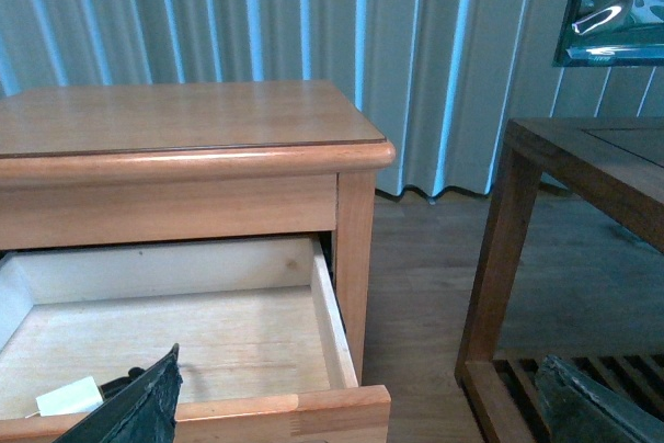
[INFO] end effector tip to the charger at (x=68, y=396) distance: 14.0in
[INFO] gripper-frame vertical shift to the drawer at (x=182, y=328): down: 8.9in
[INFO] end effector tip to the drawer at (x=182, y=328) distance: 16.0in
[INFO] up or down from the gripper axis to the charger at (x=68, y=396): down
